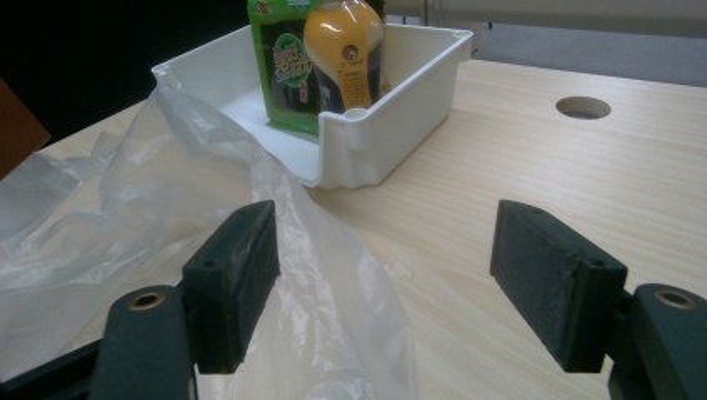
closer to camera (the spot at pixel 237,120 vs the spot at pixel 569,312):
the spot at pixel 569,312
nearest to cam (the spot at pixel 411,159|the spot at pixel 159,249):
the spot at pixel 159,249
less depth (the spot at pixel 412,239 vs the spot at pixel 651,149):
the spot at pixel 412,239
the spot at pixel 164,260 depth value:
27.0 centimetres
